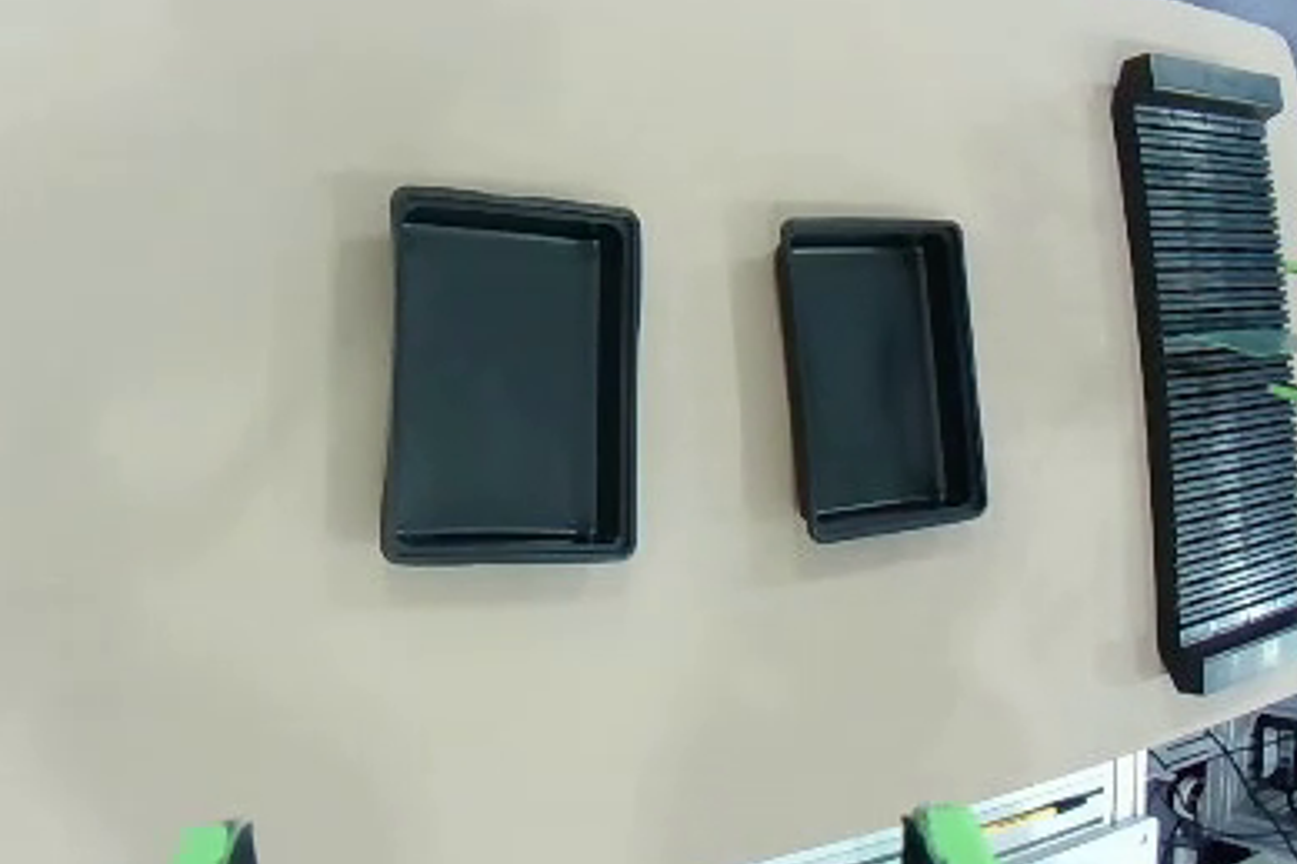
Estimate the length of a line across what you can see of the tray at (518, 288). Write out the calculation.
Physical size: about 13.0 cm
Opposite edges: (393, 375), (633, 378)
Apparent size = sqrt((633 - 393)^2 + (378 - 375)^2) = 240 px
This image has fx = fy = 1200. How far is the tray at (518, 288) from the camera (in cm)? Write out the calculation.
Depth = focal length * physical size / apparent size = 1200 * 13.0 / 240 = 65.0 cm
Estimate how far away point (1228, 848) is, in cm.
206.6
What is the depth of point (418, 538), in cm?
61.8
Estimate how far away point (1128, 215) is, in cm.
82.7
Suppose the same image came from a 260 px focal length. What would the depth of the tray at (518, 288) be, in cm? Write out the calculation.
Depth = focal length * physical size / apparent size = 260 * 13.0 / 240 = 14.1 cm
